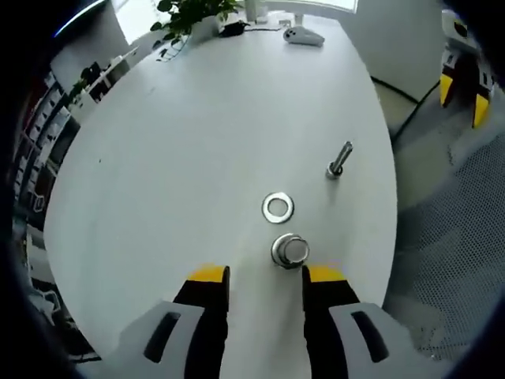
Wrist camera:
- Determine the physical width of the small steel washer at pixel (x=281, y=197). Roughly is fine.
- Approximately 38 millimeters
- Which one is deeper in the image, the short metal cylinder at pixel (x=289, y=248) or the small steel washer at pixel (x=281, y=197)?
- The small steel washer
